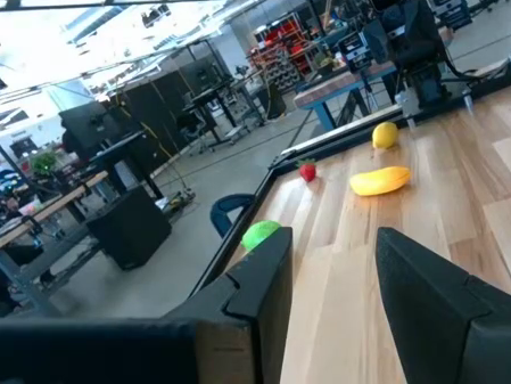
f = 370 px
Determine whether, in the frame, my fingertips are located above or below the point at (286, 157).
Below.
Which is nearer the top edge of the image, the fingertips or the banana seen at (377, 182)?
The banana seen at (377, 182).
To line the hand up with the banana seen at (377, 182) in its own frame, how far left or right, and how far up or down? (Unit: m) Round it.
0.08 metres right / 0.12 metres down.
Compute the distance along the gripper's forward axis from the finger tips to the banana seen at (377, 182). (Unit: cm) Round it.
Roughly 38 centimetres.
